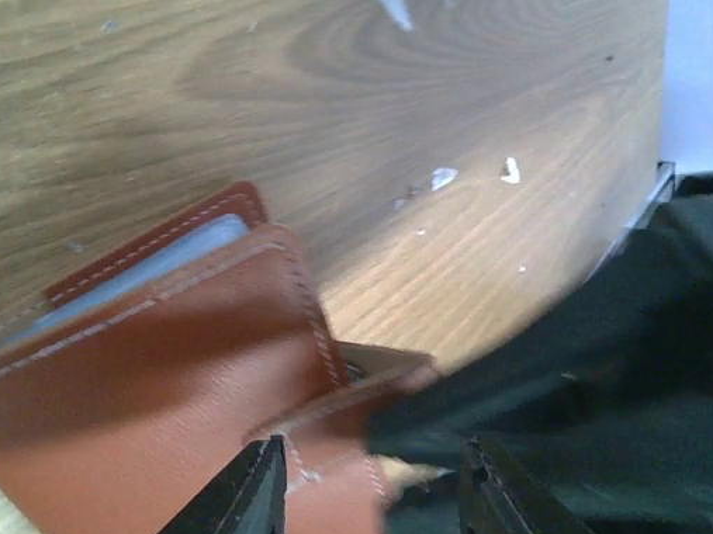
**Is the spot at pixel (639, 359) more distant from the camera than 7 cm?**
Yes

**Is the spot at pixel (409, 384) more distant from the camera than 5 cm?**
Yes

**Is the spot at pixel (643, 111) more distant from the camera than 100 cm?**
No

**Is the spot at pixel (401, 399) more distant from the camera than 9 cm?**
Yes

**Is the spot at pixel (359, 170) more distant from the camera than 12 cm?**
Yes

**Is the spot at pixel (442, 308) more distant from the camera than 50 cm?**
No

